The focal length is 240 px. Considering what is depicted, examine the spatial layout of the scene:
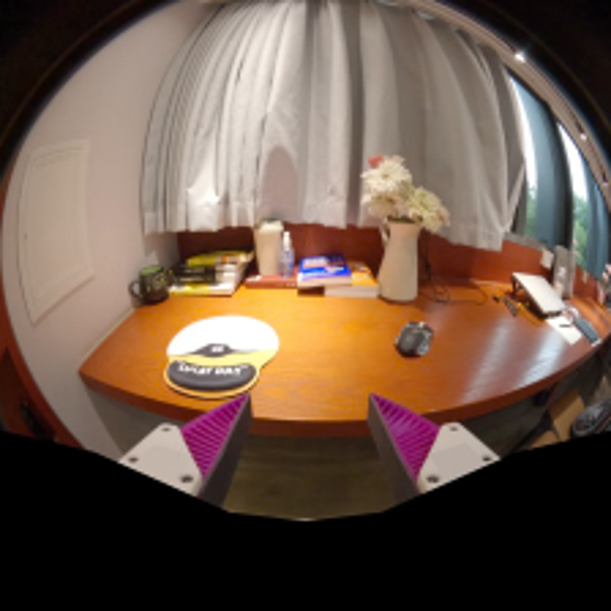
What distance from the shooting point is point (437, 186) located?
62.2 cm

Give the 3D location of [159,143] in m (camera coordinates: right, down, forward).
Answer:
(-0.459, -0.506, 0.500)

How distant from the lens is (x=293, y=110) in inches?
19.97

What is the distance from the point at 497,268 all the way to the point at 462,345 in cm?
66.8

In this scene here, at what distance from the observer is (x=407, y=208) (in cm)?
48.1

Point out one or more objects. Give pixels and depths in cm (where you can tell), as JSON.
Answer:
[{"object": "dark mouse", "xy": [415, 339], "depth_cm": 41.9}, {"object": "dark mug", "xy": [154, 285], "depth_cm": 58.3}, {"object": "laptop", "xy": [544, 290]}, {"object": "wooden table", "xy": [328, 375], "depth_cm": 38.5}, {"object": "round mouse mat", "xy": [219, 355], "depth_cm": 41.7}, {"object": "white box", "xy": [271, 246], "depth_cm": 68.9}]

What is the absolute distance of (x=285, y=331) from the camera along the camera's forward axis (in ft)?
1.649

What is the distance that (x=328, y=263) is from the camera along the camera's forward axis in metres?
0.742

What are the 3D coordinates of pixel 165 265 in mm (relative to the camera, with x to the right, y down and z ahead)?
(-501, -138, 735)

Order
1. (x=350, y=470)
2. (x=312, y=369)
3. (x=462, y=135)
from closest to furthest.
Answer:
(x=312, y=369) → (x=462, y=135) → (x=350, y=470)

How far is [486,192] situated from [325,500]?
1.347 metres

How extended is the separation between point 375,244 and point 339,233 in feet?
0.434

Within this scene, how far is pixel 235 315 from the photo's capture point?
22.15 inches

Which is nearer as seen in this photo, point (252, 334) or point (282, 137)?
point (252, 334)

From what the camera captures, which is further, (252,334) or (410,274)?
(410,274)

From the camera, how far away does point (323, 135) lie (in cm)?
60.5

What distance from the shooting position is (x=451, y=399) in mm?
313

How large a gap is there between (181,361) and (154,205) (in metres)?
0.535
